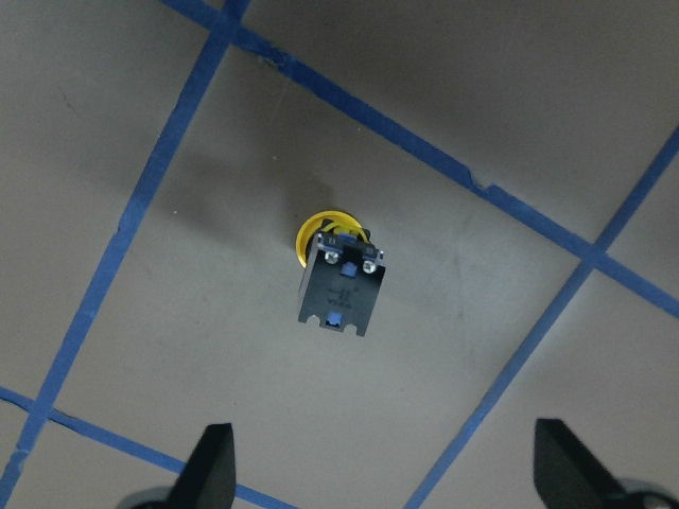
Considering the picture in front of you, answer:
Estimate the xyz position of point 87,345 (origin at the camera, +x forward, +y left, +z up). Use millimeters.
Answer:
(277, 144, -50)

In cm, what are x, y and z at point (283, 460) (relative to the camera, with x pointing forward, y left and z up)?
(31.1, 3.7, -12.9)

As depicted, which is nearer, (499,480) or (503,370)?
(503,370)

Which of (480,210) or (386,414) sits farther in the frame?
(386,414)

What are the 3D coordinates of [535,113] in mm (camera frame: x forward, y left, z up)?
(262, -103, 76)

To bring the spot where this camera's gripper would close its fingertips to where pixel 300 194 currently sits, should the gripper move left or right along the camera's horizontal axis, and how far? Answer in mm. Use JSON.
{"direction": "left", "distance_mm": 35}

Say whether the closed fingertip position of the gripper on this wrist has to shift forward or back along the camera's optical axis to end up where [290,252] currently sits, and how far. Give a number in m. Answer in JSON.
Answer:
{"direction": "forward", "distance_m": 0.112}

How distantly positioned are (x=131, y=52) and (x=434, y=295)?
0.667 feet

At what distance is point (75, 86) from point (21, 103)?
28mm

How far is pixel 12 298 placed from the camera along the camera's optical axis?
0.27 meters

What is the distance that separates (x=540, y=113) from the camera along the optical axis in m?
0.26

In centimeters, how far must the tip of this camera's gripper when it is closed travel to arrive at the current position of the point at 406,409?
15.5

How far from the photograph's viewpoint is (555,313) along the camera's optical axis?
297 mm

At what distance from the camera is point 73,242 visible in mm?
260

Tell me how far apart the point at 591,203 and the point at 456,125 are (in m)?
0.09

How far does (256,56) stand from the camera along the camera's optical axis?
242 mm

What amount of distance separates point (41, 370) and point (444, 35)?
28.5 cm

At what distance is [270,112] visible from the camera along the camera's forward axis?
250 mm

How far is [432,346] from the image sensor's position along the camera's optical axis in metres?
0.30

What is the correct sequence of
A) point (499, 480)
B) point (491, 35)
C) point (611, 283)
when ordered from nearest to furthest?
point (491, 35) → point (611, 283) → point (499, 480)

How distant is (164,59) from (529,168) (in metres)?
0.20

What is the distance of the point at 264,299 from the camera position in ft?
0.91

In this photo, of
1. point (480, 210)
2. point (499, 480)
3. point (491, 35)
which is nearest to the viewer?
point (491, 35)

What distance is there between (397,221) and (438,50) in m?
0.09

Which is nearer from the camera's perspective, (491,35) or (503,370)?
(491,35)

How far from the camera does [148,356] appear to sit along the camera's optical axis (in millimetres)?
282

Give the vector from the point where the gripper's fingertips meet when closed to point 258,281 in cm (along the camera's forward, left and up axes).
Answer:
(11.5, 5.9, 4.3)
